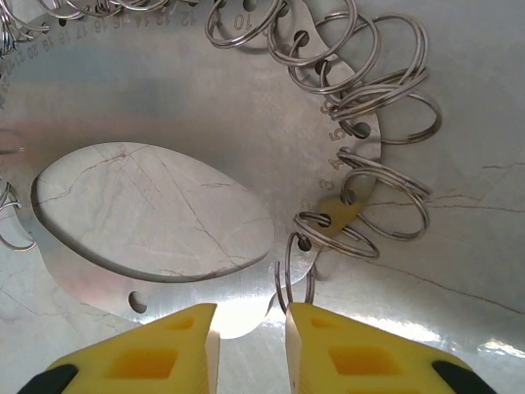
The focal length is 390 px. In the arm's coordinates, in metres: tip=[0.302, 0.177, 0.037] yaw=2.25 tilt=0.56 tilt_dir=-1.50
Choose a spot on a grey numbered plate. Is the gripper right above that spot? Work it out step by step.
Grey numbered plate: pixel (124, 77)
Spot straight below the gripper: (291, 281)
Offset right in the image ≈ -0.061 m
Offset up in the image ≈ 0.063 m
Image right, in the arm's axes = (cos(yaw), sin(yaw)) = (cos(2.25), sin(2.25)) = (-0.628, 0.778)
Image up, in the arm's axes = (-sin(yaw), cos(yaw)) = (-0.778, -0.628)
Move = offset right × image right + offset up × image up = -0.061 × (-0.628, 0.778) + 0.063 × (-0.778, -0.628) = (-0.011, -0.087) m
Goal = tip + move = (0.302, 0.177) + (-0.011, -0.087) = (0.291, 0.090) m
Distance to move = √((-0.011)² + (-0.087)²) = 0.088 m
Lined up (within 0.02 m)? 0.088 ≥ 0.02, so no
